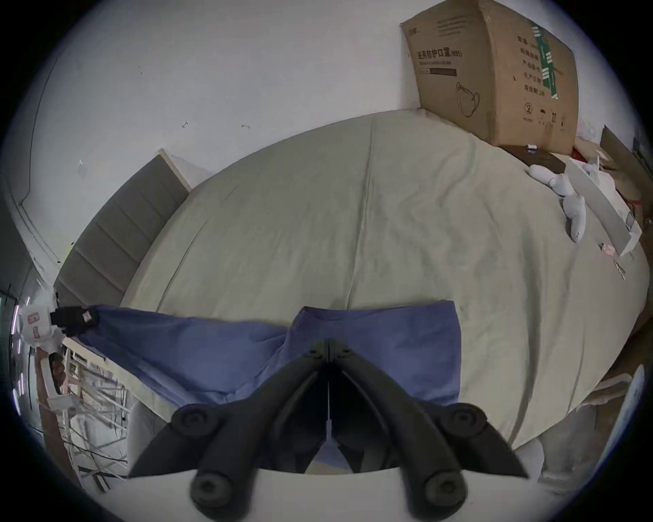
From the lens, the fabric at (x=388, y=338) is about 16 centimetres away.
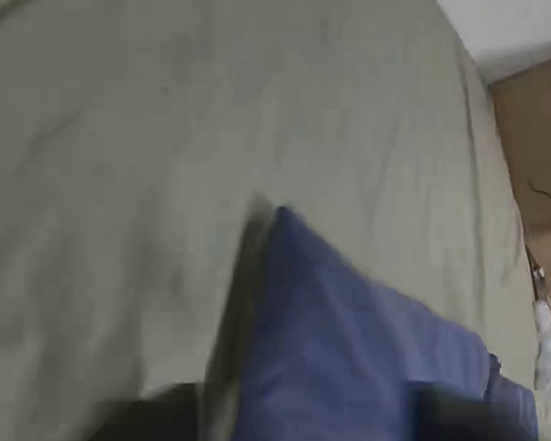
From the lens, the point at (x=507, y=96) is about 108 centimetres away.
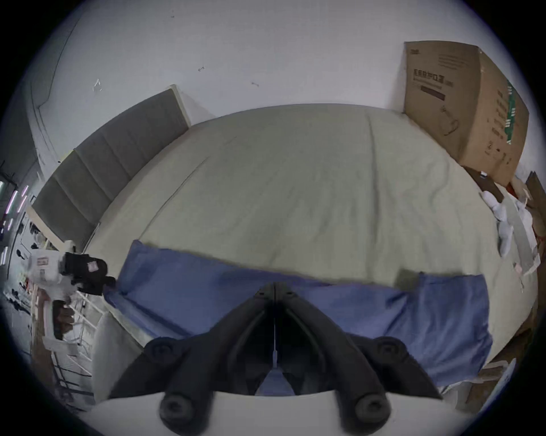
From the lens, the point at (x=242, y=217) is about 28 centimetres away.
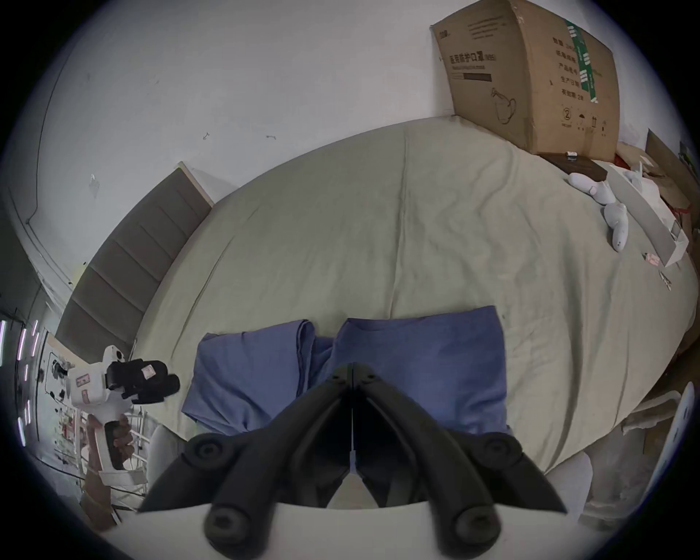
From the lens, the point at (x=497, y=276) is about 21 centimetres away.
